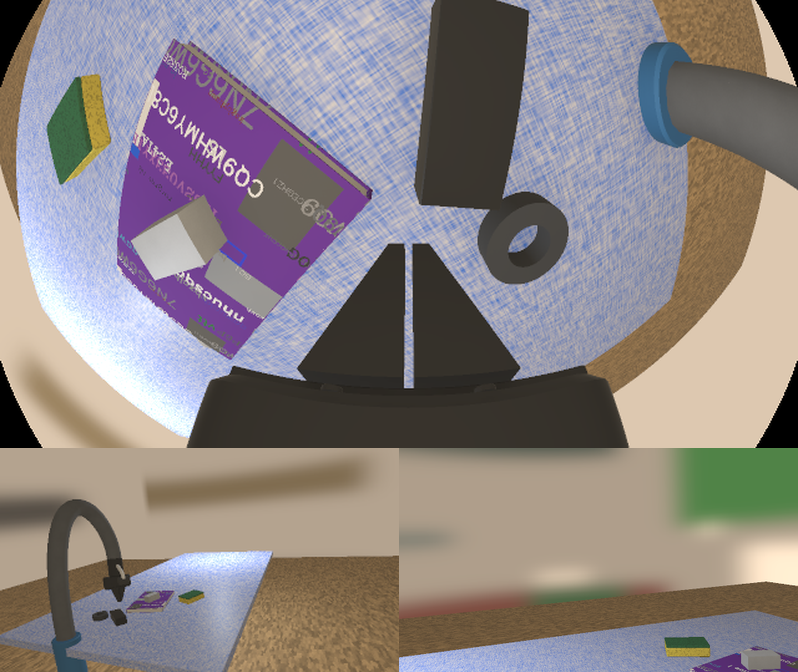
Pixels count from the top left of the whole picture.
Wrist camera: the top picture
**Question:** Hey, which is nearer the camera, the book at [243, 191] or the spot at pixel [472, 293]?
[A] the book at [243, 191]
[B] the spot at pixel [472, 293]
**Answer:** [A] the book at [243, 191]

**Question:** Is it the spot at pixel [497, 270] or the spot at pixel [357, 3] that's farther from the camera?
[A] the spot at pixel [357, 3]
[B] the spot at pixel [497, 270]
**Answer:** [B] the spot at pixel [497, 270]

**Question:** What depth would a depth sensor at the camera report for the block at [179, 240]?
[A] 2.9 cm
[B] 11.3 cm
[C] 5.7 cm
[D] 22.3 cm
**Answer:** [B] 11.3 cm

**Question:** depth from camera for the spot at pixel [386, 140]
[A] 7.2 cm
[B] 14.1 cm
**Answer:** [B] 14.1 cm

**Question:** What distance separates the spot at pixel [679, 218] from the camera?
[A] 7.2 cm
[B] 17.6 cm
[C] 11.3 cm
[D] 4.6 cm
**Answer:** [B] 17.6 cm

